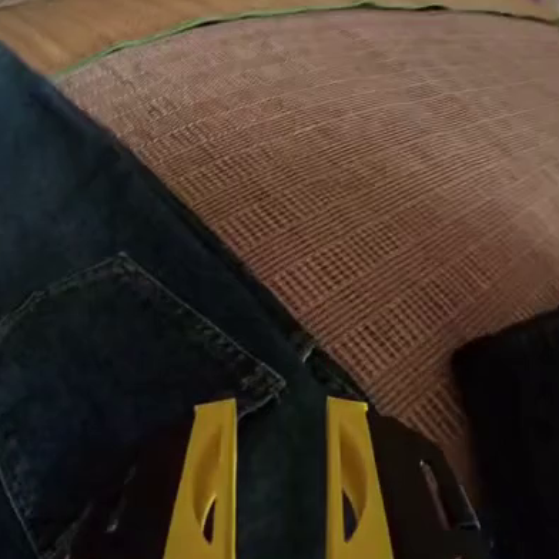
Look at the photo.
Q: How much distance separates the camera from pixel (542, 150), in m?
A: approx. 0.790 metres
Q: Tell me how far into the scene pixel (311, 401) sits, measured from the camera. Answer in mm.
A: approx. 360 millimetres
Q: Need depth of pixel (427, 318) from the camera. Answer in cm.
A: approx. 47.1 centimetres
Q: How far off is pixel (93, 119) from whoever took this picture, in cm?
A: approx. 62.5 centimetres
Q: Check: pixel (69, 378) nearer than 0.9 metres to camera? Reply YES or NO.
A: YES
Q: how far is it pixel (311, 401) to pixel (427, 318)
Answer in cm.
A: approx. 19.7 centimetres
